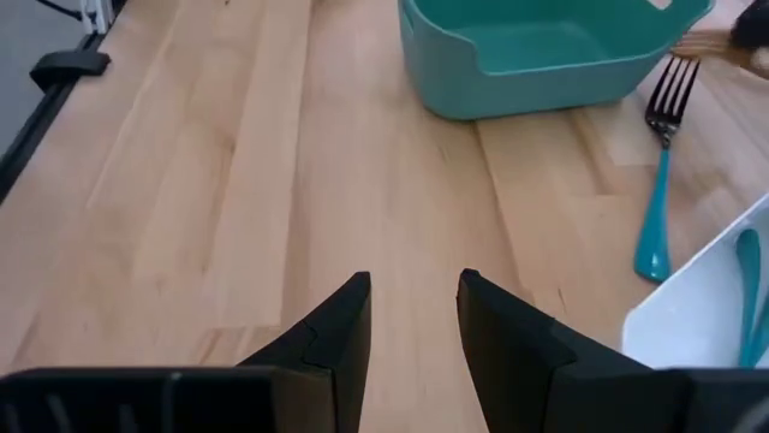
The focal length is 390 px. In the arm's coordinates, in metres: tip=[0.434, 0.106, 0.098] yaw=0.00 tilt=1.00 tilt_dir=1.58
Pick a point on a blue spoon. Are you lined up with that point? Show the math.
Blue spoon: pixel (749, 247)
Spot straight below the gripper: (406, 383)
Offset right in the picture ≈ 0.200 m
Offset up in the picture ≈ 0.071 m
Picture right, in the arm's axes = (cos(yaw), sin(yaw)) = (cos(0.00), sin(0.00)) = (1.000, 0.000)
Picture up, in the arm's axes = (-sin(yaw), cos(yaw)) = (0.000, 1.000)
Move = offset right * picture right + offset up * picture up = 0.200 * (1.000, 0.000) + 0.071 * (0.000, 1.000) = (0.200, 0.071) m
New position = tip + move = (0.434, 0.106) + (0.200, 0.071) = (0.634, 0.177) m
Distance to move = sqrt(0.200^2 + 0.071^2) = 0.212 m
Lined up (within 0.02 m)? 0.212 >= 0.02, so no
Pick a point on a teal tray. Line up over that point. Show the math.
Teal tray: pixel (508, 55)
Spot straight below the gripper: (406, 383)
Offset right in the picture ≈ 0.101 m
Offset up in the picture ≈ 0.278 m
Picture right, in the arm's axes = (cos(yaw), sin(yaw)) = (cos(0.00), sin(0.00)) = (1.000, 0.000)
Picture up, in the arm's axes = (-sin(yaw), cos(yaw)) = (0.000, 1.000)
Move = offset right * picture right + offset up * picture up = 0.101 * (1.000, 0.000) + 0.278 * (0.000, 1.000) = (0.101, 0.278) m
New position = tip + move = (0.434, 0.106) + (0.101, 0.278) = (0.535, 0.384) m
Distance to move = sqrt(0.101^2 + 0.278^2) = 0.296 m
Lined up before moving (within 0.02 m)? 0.296 >= 0.02, so no
